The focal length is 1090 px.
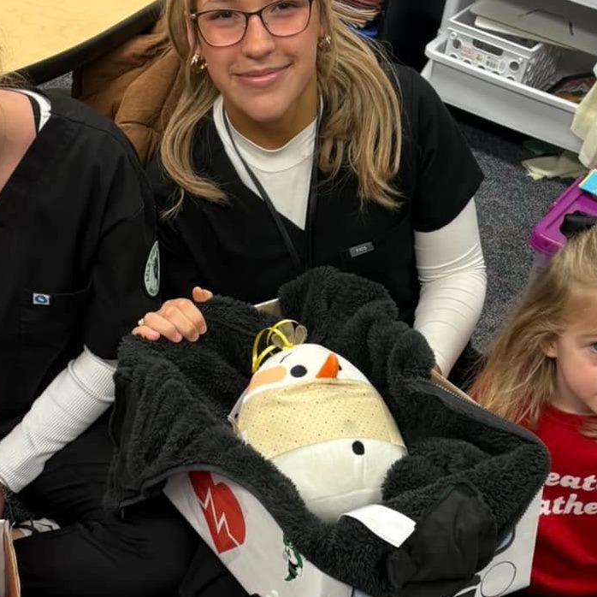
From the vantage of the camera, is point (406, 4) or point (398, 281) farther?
point (406, 4)

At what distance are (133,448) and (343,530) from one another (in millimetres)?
269

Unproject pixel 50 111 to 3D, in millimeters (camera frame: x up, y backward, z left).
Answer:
(223, -1290, 296)

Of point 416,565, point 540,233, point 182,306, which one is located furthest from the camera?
point 540,233

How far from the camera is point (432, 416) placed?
3.96 ft

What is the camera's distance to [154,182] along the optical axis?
4.61 feet

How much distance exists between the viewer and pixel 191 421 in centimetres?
112

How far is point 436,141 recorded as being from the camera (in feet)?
4.70

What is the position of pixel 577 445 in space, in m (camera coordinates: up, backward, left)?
(-0.17, -1.33, -0.33)

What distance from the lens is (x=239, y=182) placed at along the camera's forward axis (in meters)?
1.40

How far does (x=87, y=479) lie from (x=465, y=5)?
1.47 m

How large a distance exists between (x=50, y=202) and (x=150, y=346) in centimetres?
21

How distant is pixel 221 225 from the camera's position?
1408 millimetres

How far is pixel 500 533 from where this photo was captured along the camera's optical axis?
43.4 inches

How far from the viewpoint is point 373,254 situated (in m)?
1.46

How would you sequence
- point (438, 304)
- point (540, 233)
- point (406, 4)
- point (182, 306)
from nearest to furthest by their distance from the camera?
point (182, 306) → point (438, 304) → point (540, 233) → point (406, 4)

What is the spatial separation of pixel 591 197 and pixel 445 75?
1.64 feet

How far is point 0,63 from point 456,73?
1.22 m

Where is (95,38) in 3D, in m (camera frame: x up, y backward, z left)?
(0.37, -1.54, 0.29)

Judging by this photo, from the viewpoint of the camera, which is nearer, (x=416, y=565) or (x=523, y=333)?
(x=416, y=565)

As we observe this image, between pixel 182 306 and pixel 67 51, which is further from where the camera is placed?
pixel 67 51

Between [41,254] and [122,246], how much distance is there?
10cm

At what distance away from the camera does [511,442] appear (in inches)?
45.1
